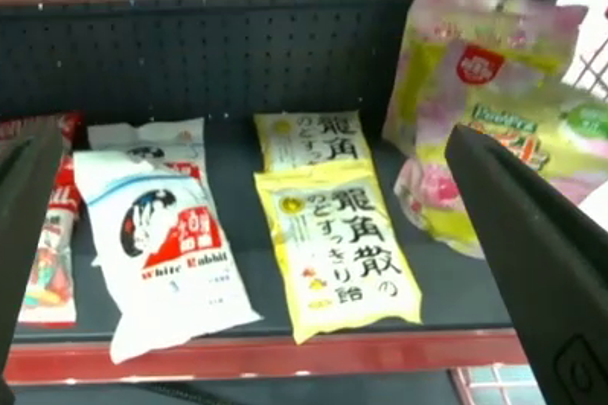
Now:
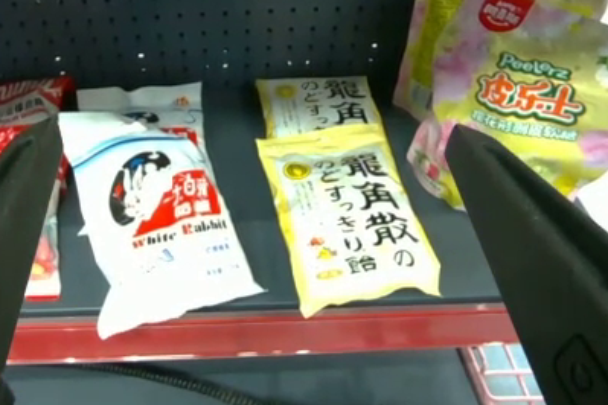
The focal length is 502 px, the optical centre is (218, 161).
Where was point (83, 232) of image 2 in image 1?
[95, 262]
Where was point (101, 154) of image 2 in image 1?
[113, 192]
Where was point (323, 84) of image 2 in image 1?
[317, 120]
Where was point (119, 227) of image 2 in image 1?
[129, 259]
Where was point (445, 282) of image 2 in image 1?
[426, 310]
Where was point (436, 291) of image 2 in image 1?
[418, 319]
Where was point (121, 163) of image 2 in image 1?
[131, 201]
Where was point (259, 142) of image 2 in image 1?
[257, 176]
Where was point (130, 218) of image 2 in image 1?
[139, 251]
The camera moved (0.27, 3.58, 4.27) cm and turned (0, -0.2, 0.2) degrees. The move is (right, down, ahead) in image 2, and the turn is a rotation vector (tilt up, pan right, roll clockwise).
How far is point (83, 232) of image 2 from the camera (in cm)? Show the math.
Match in image 1: (95, 262)
Lens distortion: small
With the camera's turn undone = (95, 262) rotated by (0, 0.2, -0.2) degrees = (97, 262)
Shift in y = 262 − 232 = 30 px
Pixels from centre = 262 − 161 = 101 px
Depth = (focal length × move down − pixels from centre × move ahead) / shift = (502 × 3.58 − 101 × 4.27) / 30 = (1797.16 − 431.27) / 30 = 1365.89 / 30 = 45.5 cm
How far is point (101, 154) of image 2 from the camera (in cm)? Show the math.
Match in image 1: (113, 192)
Lens distortion: small
With the camera's turn undone = (113, 192) rotated by (0, 0.2, -0.2) degrees = (115, 192)
Shift in y = 192 − 154 = 38 px
Pixels from centre = 192 − 161 = 31 px
Depth = (focal length × move down − pixels from centre × move ahead) / shift = (502 × 3.58 − 31 × 4.27) / 38 = (1797.16 − 132.37) / 38 = 1664.79 / 38 = 43.8 cm
